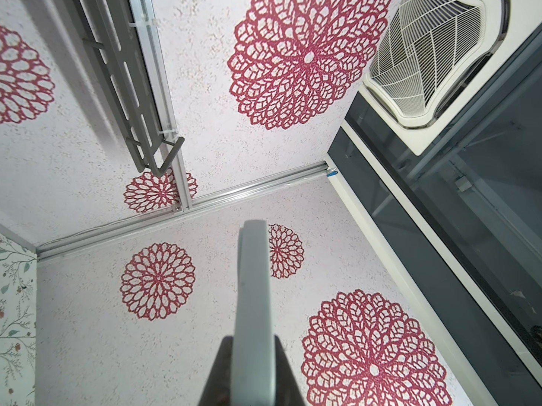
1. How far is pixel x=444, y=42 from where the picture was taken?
155.0 centimetres.
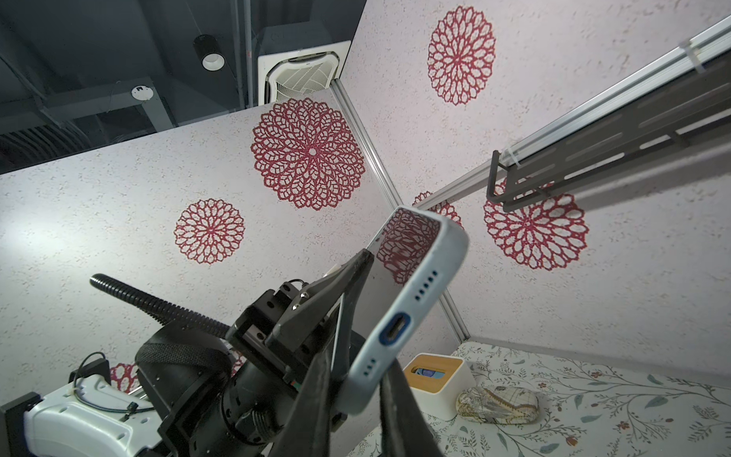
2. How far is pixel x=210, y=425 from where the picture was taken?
20.0 centimetres.
